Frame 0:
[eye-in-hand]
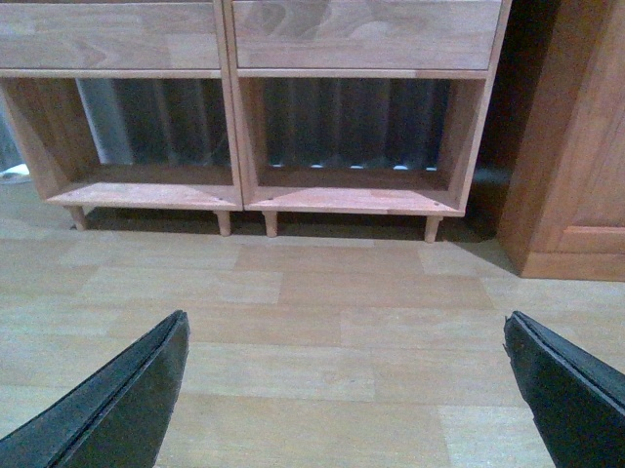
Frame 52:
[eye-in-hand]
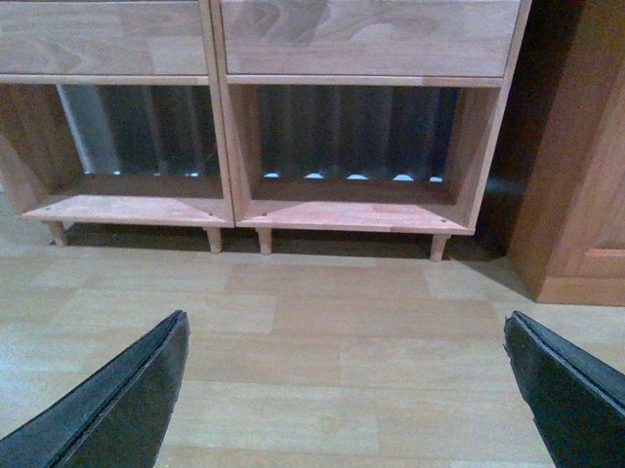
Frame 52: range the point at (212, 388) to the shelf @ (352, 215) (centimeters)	57.1
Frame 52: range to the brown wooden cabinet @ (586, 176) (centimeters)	74.8
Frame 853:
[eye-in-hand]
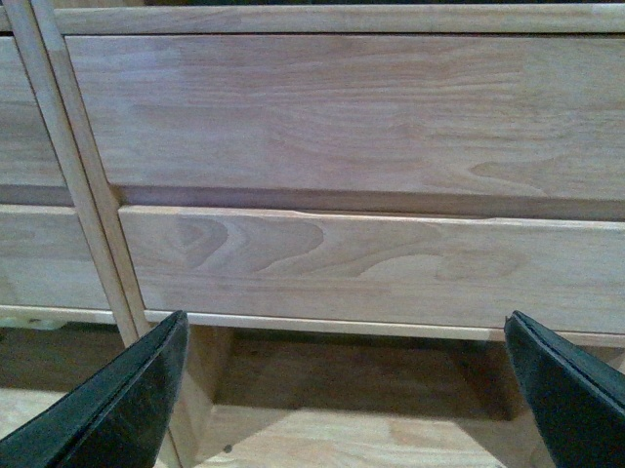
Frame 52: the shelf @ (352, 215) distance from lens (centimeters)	106.7
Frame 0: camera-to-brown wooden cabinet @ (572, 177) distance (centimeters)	82.6
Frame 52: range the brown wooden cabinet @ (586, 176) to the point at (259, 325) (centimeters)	72.5
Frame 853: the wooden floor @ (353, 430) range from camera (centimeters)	74.2
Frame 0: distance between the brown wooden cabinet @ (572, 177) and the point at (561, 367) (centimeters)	91.6
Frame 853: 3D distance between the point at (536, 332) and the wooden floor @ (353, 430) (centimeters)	74.0
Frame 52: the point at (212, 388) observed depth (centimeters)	71.2
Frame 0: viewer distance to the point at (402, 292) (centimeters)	93.9
